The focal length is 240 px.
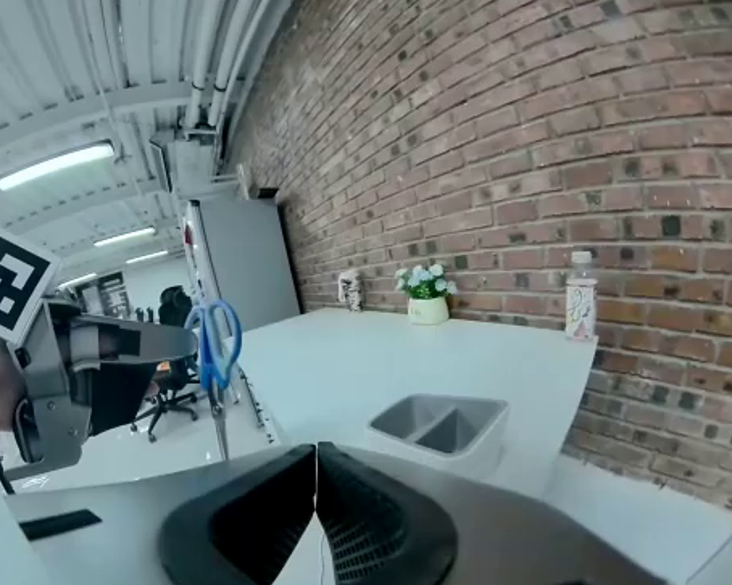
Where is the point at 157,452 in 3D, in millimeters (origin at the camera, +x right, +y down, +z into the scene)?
(-1420, 1095, 1078)

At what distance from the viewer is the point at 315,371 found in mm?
538

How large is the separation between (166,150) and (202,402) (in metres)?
2.620

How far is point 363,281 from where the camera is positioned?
1.112 metres

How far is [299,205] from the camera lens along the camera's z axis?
1.397 metres

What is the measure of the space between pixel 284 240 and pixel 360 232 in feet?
2.722

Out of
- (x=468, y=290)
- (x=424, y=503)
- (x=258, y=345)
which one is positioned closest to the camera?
(x=424, y=503)

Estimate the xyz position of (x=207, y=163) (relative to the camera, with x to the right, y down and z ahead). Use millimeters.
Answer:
(-1821, -1632, 2421)

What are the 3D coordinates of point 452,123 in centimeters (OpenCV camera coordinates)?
(25.7, -48.0, 64.0)

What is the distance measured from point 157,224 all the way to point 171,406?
3.499 meters

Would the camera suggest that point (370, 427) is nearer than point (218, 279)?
Yes

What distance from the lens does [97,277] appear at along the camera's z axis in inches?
101.95

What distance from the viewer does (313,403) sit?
0.400m

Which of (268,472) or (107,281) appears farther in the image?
(107,281)

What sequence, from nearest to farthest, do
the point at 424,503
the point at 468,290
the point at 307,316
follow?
the point at 424,503, the point at 468,290, the point at 307,316

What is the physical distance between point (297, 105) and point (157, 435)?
247.0cm

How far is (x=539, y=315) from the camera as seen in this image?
0.588m

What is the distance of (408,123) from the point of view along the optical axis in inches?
29.17

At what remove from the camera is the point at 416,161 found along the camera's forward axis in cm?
76.6

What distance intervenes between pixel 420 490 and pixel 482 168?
2.436 feet

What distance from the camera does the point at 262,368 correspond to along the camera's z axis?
60.4 cm

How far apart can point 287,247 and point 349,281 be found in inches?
32.08
